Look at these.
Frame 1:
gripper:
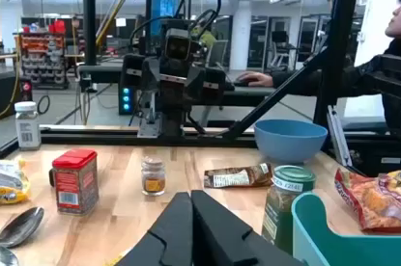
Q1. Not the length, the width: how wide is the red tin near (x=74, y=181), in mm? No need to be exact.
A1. 68 mm

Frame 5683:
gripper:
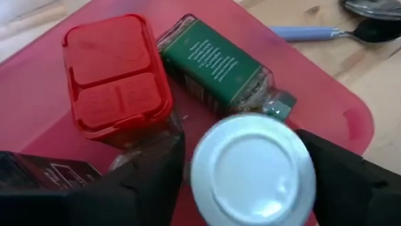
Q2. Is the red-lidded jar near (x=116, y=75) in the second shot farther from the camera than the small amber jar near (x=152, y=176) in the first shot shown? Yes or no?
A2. No

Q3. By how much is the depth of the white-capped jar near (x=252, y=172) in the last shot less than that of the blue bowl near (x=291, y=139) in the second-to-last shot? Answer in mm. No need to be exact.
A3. 538 mm

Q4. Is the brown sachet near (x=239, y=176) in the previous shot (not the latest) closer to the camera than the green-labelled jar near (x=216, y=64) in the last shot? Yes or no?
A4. No

